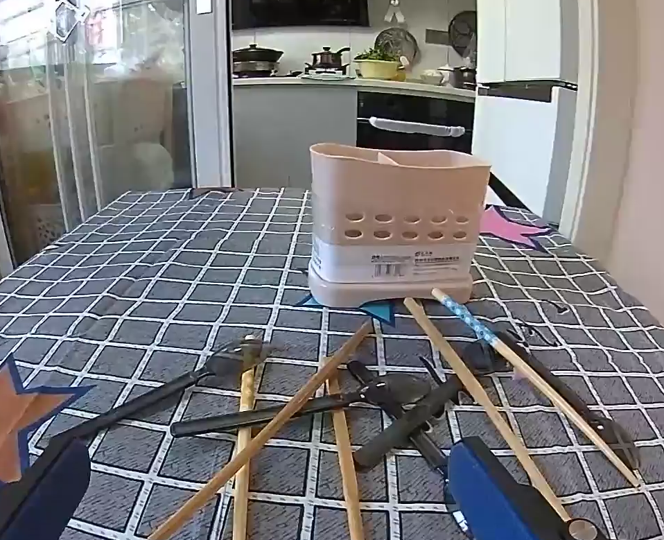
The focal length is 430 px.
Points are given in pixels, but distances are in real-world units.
The distance from the point at 402,1 to the point at 371,19 is 22.9 cm.
Of the point at 213,323 and the point at 569,107, the camera is farther from the point at 569,107.
Between the point at 100,129 and the point at 213,323, the distance is 66.8 cm.
Measured from the camera, the point at 536,454 is 22.3 cm away.
